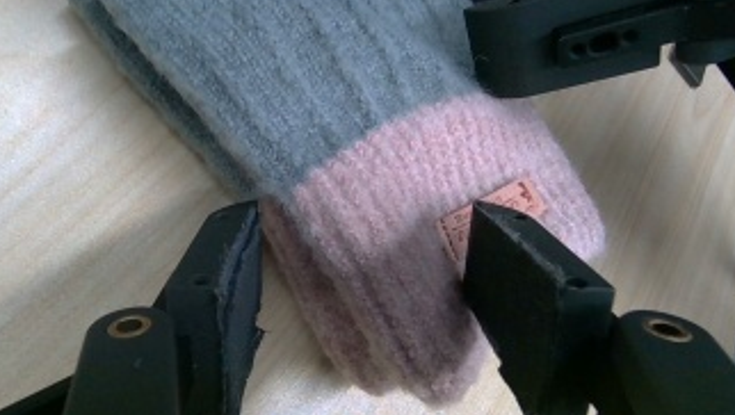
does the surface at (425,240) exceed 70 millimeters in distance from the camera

yes

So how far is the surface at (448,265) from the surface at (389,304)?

15 millimeters

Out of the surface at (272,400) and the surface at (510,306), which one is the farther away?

the surface at (272,400)

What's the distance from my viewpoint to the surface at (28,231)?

92 millimeters

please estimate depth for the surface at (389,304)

91 millimeters

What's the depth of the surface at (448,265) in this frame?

98 millimeters

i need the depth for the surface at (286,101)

93 millimeters

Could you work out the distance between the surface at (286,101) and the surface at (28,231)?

58 millimeters

